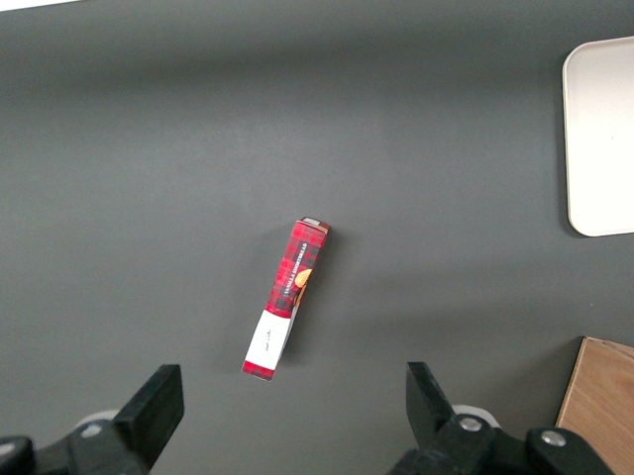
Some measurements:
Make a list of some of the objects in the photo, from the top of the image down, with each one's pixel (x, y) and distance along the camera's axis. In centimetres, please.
- white plastic tray: [598, 76], 52.2 cm
- red plaid box: [308, 236], 48.2 cm

